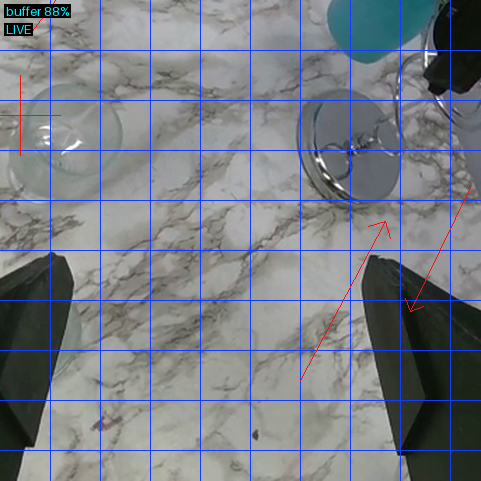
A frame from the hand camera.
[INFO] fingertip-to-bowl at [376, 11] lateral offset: right: 5.3 inches
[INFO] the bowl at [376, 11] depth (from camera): 20.1 inches
